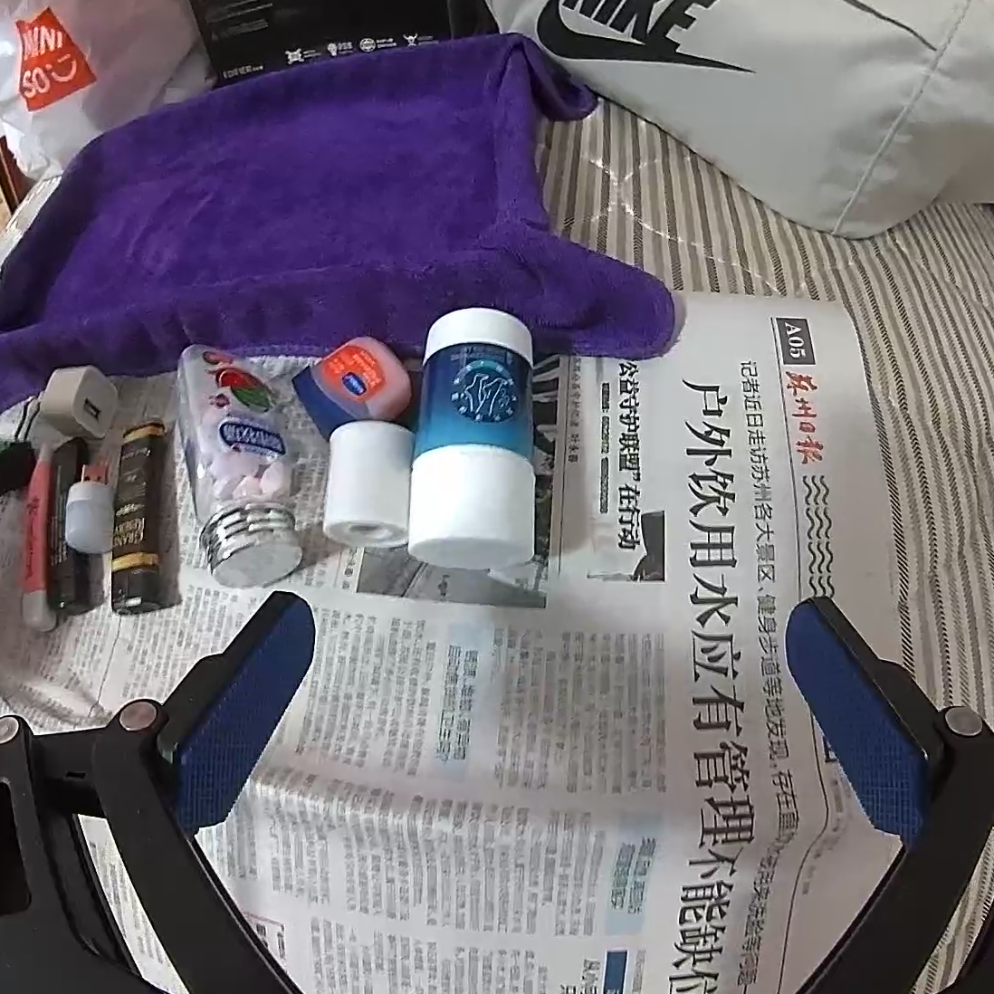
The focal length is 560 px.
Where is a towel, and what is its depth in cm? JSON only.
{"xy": [305, 208], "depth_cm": 24.6}
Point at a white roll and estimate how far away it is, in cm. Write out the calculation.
Pixel: (370, 453)
Endpoints: (364, 546), (372, 420)
Size in pixels = sqrt((372 - 364)^2 + (546 - 420)^2) = 126 px
Physical size ≈ 3.9 cm
Depth = focal length * physical size / size in pixels = 560 * 3.9 / 126 = 17.3 cm
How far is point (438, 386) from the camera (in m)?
0.162
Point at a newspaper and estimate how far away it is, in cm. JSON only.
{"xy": [562, 776], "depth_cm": 13.3}
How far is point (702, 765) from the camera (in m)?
0.132
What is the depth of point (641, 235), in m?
0.238
